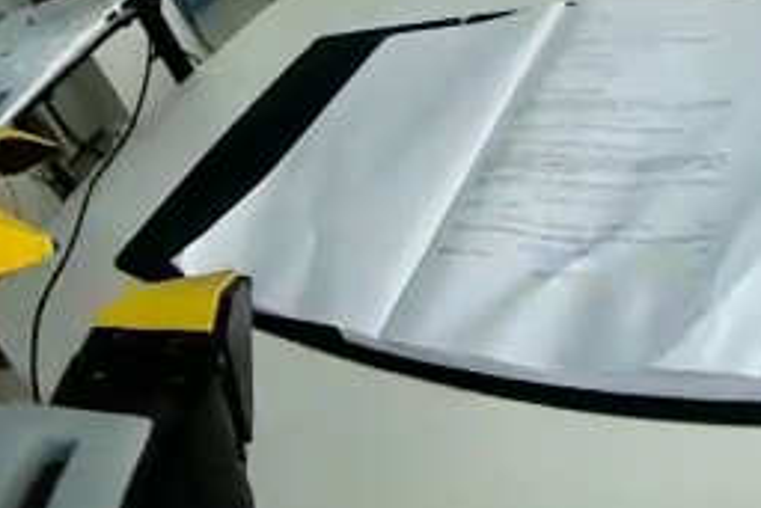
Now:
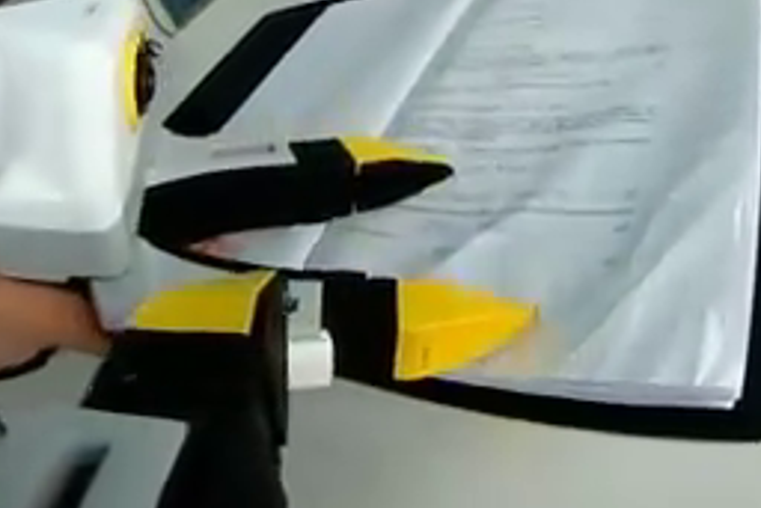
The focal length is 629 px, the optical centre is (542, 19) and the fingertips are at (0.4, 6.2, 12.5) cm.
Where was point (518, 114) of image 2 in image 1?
[599, 153]
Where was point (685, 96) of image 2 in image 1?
[749, 145]
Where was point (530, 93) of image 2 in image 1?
[609, 135]
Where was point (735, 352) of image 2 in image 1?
out of view
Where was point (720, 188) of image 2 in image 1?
out of view
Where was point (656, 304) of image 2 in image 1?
[740, 315]
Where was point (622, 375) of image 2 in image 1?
[713, 372]
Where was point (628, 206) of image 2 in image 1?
[705, 233]
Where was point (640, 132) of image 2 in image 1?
[713, 176]
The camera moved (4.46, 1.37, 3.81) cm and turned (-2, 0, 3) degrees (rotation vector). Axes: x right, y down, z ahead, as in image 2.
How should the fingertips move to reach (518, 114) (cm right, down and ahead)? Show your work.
Match in image 1: (599, 153)
Lens distortion: small
Without the rotation = (599, 153) rotated by (2, 0, -3) degrees = (605, 127)
Shift in x = 605 − 518 = 87 px
Pixels from centre = 605 − 542 = 63 px
Depth = (focal length × move right − pixels from centre × move ahead) ÷ shift = (629 × 4.46 − 63 × 3.81) ÷ 87 = (2805.34 − 240.03) ÷ 87 = 2565.31 ÷ 87 = 29.5 cm
Right of the camera = (x − centre x) × depth ÷ focal length = (518 − 542) × 29.5 ÷ 629 = -1.1 cm
Down from the camera = (y − centre y) × depth ÷ focal length = (114 − 19) × 29.5 ÷ 629 = 4.5 cm
Offset = (right, down, depth) − fingertips = (-1.1, 4.5, 29.5) − (0.4, 6.2, 12.5) = (-1.5, -1.7, 17.0) cm
Would the fingertips close on that exact spot? no
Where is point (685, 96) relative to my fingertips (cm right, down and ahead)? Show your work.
Match in image 1: (749, 145)
Lens distortion: too large to triangulate
Depth ≈ 25.3 cm
Right of the camera ≈ 5.9 cm
Down from the camera ≈ 3.2 cm
Offset = (right, down, depth) − fingertips = (5.9, 3.2, 25.3) − (0.4, 6.2, 12.5) = (5.5, -3.0, 12.8) cm
Would the fingertips close on that exact spot? no
